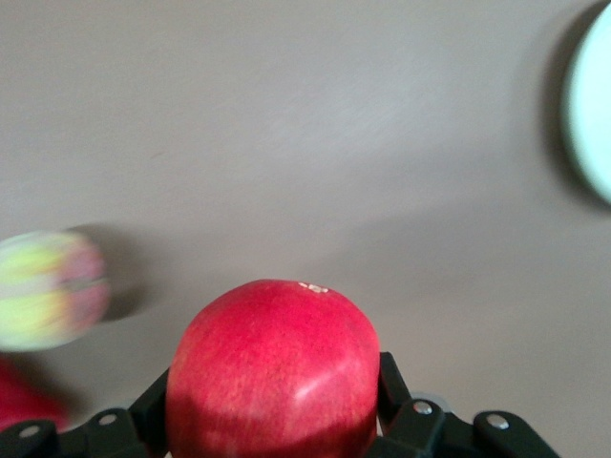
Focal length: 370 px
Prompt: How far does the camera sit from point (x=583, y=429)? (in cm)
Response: 41.2 centimetres

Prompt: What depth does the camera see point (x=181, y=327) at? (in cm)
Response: 30.4 centimetres

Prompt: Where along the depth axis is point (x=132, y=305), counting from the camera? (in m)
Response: 0.294 metres

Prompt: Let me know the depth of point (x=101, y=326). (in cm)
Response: 29.1 centimetres

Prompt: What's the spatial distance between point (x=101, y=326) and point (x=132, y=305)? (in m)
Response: 0.028 metres

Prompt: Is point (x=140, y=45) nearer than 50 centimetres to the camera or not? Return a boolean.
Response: true

